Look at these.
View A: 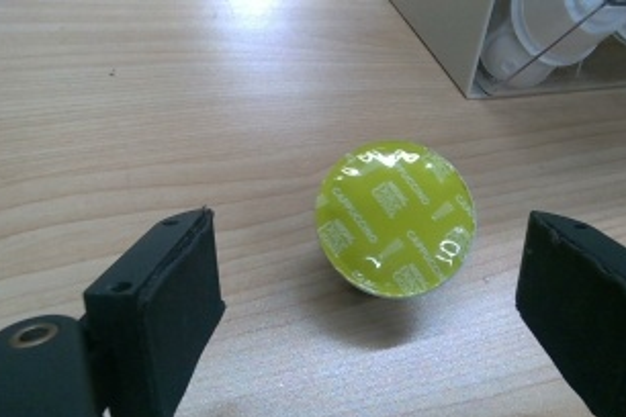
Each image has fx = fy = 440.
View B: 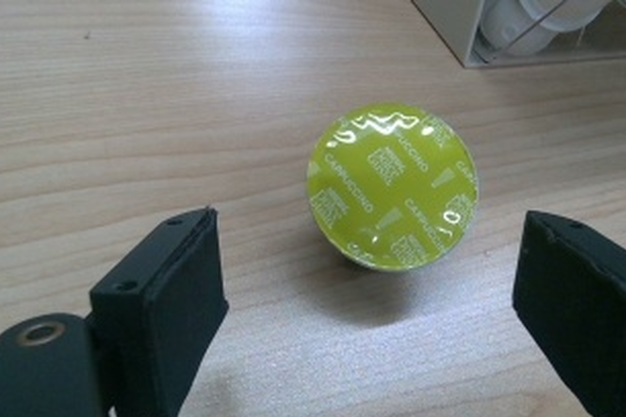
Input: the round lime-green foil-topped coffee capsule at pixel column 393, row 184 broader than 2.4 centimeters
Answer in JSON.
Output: {"answer": true}
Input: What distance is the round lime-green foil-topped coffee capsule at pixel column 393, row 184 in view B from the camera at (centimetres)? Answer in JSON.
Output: {"answer_cm": 13.4}
